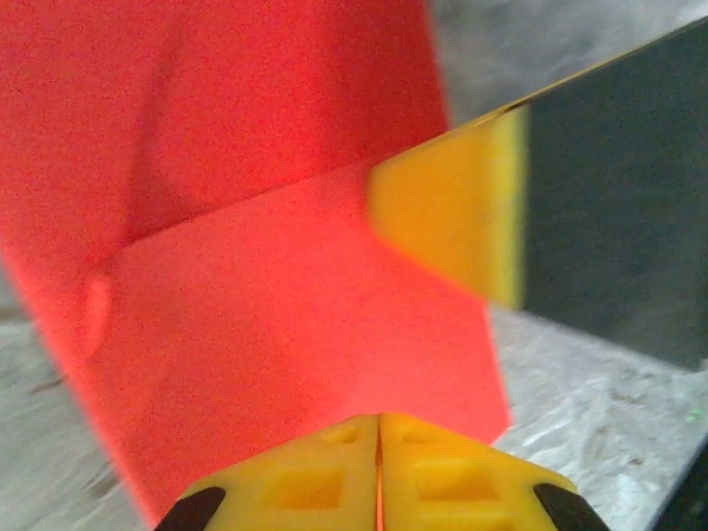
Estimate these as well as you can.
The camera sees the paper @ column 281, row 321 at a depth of 0.100 m.
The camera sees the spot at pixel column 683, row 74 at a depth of 0.067 m.
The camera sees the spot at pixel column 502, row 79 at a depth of 0.129 m.
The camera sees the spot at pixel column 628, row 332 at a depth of 0.079 m.
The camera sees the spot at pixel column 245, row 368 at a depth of 0.097 m.
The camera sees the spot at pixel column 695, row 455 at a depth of 0.261 m.
